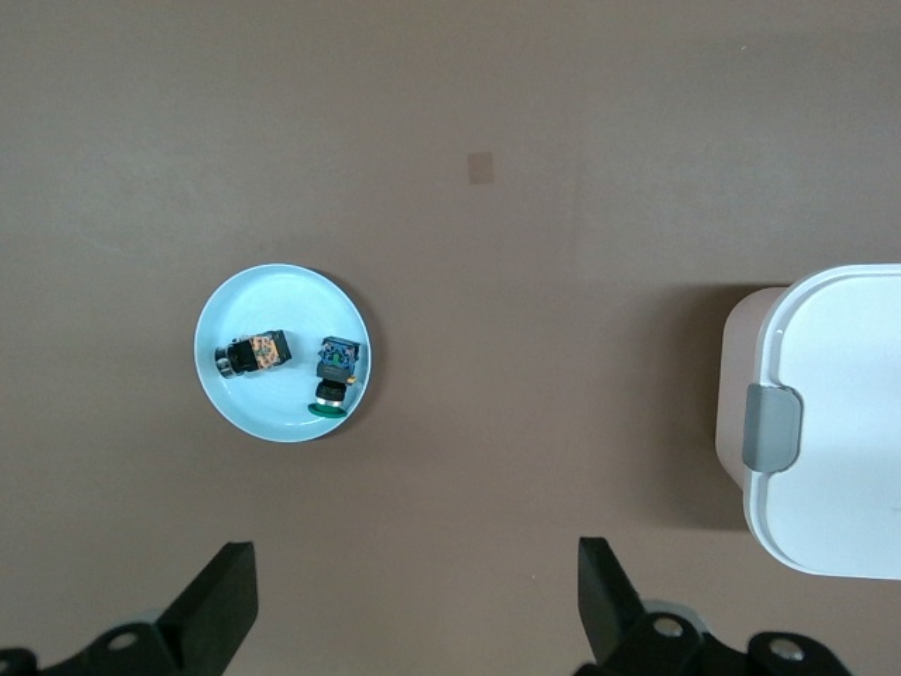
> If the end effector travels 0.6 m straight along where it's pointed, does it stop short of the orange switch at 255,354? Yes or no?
No
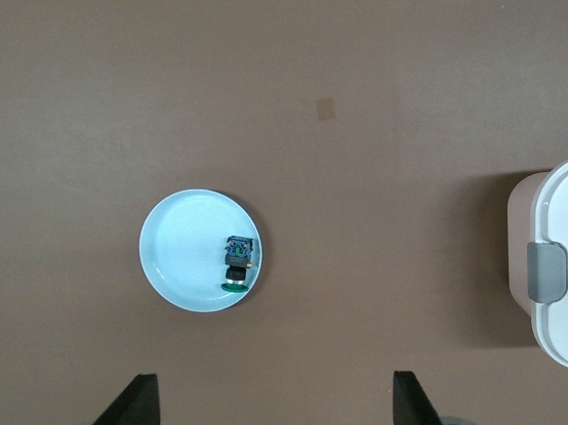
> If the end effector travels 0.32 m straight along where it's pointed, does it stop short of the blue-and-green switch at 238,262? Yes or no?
Yes
